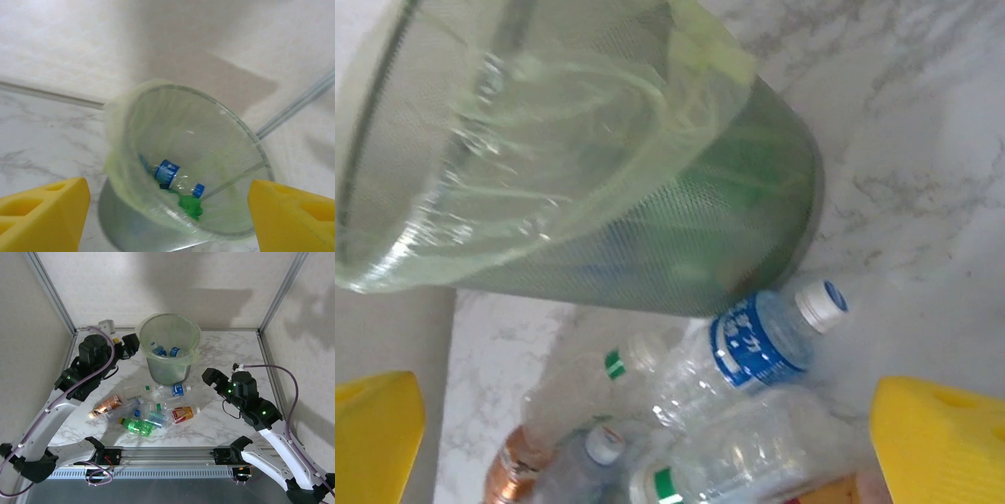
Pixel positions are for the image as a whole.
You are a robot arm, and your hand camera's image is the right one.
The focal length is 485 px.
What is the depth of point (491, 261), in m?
0.223
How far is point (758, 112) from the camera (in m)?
0.322
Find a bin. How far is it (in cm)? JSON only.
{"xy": [621, 149], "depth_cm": 22.4}
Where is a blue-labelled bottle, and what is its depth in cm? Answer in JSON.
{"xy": [761, 344], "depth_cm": 31.5}
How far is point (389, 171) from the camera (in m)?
0.370
